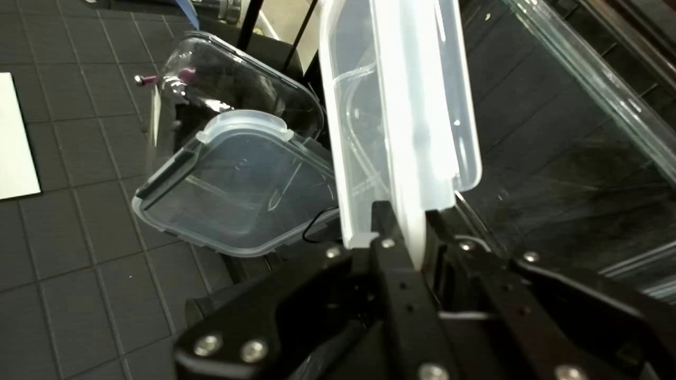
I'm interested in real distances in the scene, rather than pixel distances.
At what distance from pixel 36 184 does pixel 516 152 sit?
18.70 inches

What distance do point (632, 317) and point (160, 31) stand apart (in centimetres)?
70.2

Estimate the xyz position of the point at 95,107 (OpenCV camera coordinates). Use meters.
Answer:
(-0.317, -0.108, 0.504)

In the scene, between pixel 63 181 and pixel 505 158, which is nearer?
pixel 505 158

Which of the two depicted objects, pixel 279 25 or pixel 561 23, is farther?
pixel 279 25

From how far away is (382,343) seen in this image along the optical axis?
0.087 m

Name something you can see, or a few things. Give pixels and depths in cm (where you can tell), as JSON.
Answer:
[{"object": "clear container", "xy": [211, 74]}, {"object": "translucent lid", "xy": [417, 106], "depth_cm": 15.4}]

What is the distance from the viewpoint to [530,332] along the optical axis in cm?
8.0

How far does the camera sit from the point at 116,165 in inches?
18.51

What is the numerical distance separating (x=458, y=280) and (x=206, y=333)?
2.91 inches

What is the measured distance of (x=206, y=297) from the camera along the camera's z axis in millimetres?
359

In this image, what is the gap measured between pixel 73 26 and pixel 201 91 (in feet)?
1.353

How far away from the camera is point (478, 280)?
10.2 cm

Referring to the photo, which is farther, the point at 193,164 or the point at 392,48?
the point at 193,164

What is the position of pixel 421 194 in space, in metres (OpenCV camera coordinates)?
(0.033, 0.002, 0.154)

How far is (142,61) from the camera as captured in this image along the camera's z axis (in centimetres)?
57.6

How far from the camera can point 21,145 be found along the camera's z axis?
17.18 inches

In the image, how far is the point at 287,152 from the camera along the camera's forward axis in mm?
300
